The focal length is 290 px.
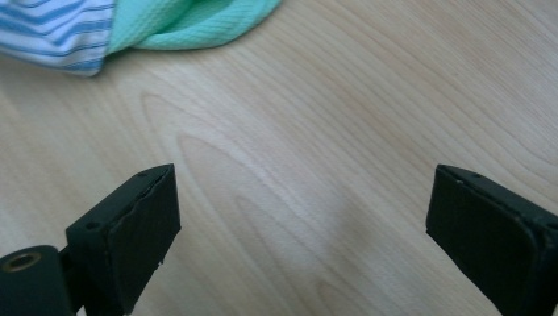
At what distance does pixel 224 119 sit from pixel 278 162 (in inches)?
1.31

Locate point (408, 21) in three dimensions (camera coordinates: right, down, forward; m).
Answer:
(0.077, -0.081, 0.168)

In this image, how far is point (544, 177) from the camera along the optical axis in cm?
14.7

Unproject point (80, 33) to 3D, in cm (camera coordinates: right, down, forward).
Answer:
(-8.5, -5.3, 12.2)

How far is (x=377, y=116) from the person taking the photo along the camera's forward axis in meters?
0.147

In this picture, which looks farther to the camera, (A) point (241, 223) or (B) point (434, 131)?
(B) point (434, 131)

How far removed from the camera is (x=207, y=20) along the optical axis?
5.62 inches

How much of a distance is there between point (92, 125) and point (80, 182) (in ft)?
0.087

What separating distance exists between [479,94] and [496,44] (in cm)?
4.0

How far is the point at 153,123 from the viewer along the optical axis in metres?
0.133

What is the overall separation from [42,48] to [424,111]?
0.179 meters

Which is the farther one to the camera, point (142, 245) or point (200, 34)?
point (200, 34)

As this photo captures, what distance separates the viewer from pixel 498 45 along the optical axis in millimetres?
170

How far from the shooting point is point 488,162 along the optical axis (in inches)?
5.74

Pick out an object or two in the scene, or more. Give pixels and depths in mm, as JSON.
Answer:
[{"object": "cloth", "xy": [198, 23], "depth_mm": 143}]

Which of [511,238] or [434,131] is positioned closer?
[511,238]

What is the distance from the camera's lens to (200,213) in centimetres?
12.3

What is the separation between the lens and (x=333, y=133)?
141 millimetres
